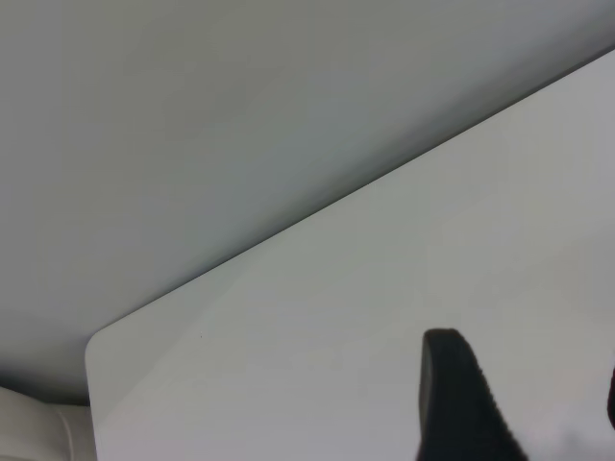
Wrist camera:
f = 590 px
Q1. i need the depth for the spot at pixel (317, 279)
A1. approx. 61.8 cm

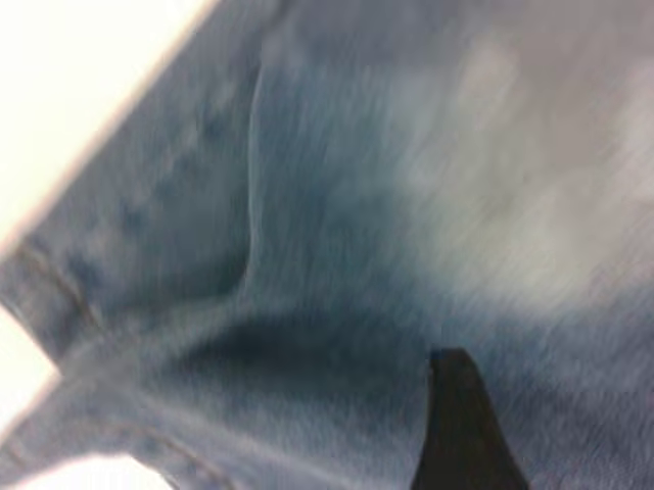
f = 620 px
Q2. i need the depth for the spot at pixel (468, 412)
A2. approx. 9.9 cm

